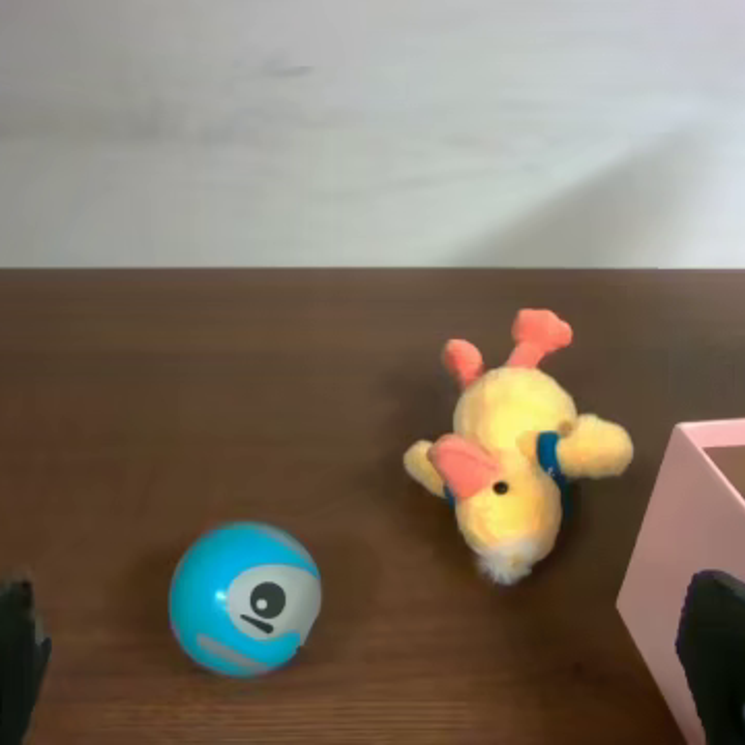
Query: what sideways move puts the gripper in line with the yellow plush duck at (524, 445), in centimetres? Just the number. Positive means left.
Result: -7.6
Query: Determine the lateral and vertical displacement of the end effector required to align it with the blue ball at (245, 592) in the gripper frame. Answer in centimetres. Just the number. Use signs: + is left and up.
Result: +4.4, -10.4
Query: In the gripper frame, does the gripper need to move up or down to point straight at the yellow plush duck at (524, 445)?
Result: down
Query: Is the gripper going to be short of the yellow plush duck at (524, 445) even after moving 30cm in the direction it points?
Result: No.
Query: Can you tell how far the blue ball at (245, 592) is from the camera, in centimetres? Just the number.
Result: 24.0
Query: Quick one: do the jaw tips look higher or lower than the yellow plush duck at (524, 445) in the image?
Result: Lower.
